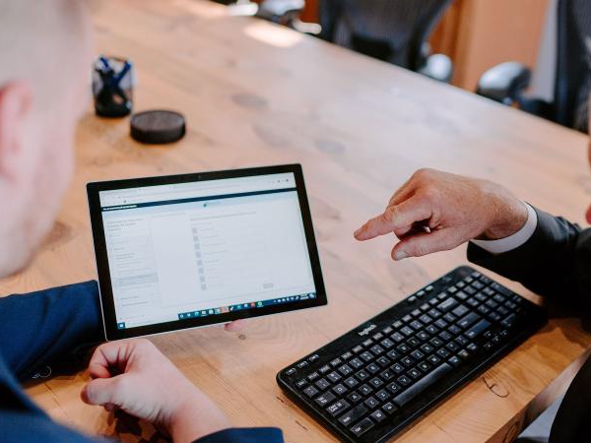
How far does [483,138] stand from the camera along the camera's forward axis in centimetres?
158

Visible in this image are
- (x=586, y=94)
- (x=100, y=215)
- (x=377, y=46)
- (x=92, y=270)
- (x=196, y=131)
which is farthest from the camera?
(x=377, y=46)

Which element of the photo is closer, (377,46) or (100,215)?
(100,215)

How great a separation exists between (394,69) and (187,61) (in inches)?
21.6

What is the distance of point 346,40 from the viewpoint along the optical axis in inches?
98.1

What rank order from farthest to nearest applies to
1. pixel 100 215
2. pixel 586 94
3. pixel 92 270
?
pixel 586 94 > pixel 92 270 > pixel 100 215

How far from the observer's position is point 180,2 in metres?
2.33

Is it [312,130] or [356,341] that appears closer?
[356,341]

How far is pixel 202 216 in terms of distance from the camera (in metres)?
0.97

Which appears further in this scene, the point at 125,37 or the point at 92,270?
the point at 125,37

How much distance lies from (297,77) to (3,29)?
135 centimetres

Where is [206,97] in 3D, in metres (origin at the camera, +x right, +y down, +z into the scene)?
(-0.21, -0.29, 1.70)

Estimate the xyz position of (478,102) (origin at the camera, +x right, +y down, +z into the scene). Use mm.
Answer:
(448, -291, 1753)

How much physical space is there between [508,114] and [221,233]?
98 cm

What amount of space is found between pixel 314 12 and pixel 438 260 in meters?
3.10

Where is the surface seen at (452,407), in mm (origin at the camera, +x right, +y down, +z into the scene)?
(197, 233, 900)

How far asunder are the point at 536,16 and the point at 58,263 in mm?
2798

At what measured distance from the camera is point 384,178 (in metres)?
1.40

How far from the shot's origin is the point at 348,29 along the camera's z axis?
2.46m

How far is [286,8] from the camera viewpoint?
93.8 inches

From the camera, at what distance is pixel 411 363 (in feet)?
3.05

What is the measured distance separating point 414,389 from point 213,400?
25cm

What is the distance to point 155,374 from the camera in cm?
86
